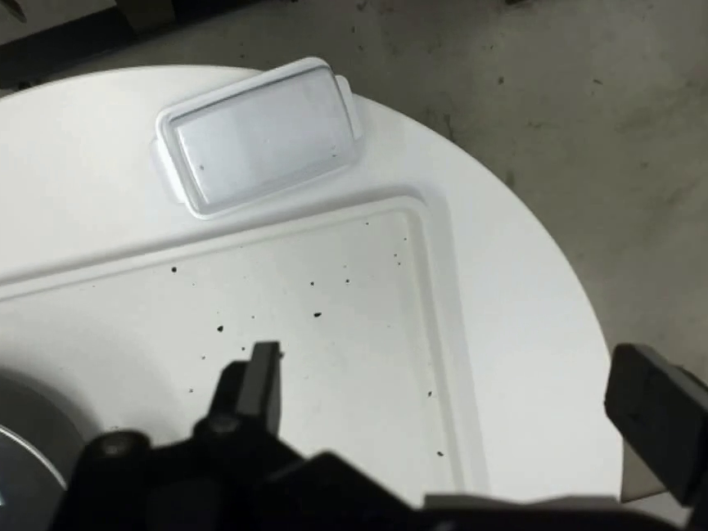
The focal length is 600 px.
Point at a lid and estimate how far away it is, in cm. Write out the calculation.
Location: (264, 133)
Endpoints: (165, 171), (352, 101)
Apparent span = √((352 − 165)² + (171 − 101)²) = 200 px
Real span ≈ 16.3 cm
Depth = focal length × real span / apparent span = 600 × 16.3 / 200 = 48.9 cm
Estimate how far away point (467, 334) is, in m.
0.594
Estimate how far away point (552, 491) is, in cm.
65.2
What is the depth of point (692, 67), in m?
1.292
